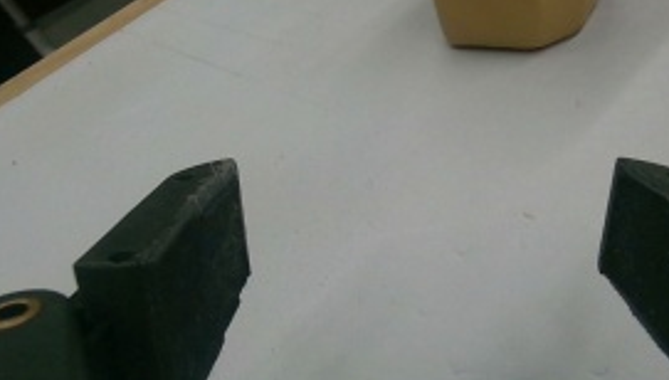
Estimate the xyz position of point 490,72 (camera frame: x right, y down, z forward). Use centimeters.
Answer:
(6.6, -5.0, 22.6)

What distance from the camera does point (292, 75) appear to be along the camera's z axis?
280mm

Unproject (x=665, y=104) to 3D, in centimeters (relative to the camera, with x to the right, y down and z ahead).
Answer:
(11.7, -3.1, 18.0)

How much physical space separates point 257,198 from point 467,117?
90 mm

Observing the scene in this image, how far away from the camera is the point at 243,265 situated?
11.4 centimetres

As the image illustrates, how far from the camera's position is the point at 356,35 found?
286mm

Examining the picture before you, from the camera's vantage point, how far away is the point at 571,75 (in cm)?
20.7

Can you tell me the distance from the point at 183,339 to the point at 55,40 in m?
1.682

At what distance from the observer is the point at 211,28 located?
0.355 meters

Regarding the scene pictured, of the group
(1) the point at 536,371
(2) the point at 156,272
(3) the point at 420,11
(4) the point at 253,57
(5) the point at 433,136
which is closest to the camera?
(2) the point at 156,272

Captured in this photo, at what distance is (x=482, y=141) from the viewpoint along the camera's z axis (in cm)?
19.8

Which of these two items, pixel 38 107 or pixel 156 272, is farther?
pixel 38 107

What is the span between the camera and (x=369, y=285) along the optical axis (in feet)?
0.558

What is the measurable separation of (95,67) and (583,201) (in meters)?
0.321

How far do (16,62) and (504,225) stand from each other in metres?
1.634

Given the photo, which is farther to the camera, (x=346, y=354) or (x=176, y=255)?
(x=346, y=354)

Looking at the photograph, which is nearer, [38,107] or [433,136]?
[433,136]

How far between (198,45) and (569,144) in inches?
9.39

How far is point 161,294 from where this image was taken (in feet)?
0.253

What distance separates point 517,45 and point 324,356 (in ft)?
0.502

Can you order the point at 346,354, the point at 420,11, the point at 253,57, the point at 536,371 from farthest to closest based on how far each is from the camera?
the point at 253,57 > the point at 420,11 > the point at 346,354 > the point at 536,371

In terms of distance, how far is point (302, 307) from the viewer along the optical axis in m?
0.173

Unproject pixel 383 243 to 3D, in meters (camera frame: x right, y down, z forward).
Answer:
(0.017, 0.018, 0.181)
